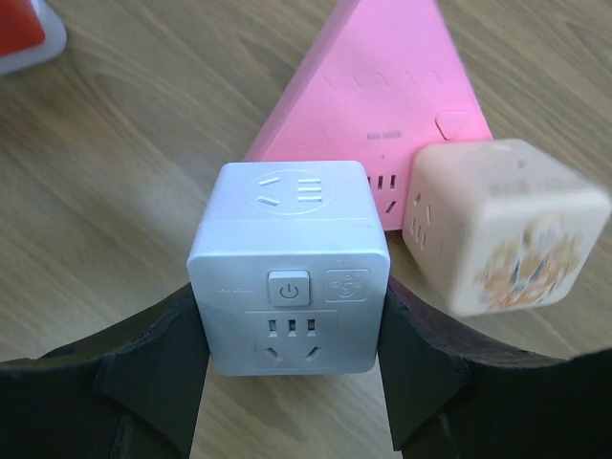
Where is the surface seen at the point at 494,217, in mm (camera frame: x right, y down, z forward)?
(69, -5, 139)

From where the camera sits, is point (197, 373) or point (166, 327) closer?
point (166, 327)

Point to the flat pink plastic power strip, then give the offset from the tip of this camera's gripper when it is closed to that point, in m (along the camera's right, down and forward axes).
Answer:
(382, 106), offset (0.039, -0.075, 0.020)

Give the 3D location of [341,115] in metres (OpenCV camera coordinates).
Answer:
(0.015, -0.053, 0.171)

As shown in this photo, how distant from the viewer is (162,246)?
206 millimetres

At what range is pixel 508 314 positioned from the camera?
221mm

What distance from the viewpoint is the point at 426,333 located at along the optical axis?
0.09m

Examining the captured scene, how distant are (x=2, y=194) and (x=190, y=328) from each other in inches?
6.48

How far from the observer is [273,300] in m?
0.11

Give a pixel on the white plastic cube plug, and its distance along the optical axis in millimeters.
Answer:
(288, 230), 112 millimeters

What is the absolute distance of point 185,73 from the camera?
0.22 m

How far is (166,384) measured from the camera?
0.10m

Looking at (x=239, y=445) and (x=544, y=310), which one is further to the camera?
(x=544, y=310)

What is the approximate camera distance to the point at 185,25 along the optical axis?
229 mm

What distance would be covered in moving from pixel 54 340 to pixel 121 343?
148 mm

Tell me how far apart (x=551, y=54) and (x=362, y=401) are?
0.26 metres

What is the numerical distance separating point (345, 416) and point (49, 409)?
0.576 ft

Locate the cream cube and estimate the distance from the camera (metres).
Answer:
(502,225), 0.140 metres

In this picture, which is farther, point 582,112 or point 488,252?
point 582,112

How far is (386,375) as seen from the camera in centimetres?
12.0
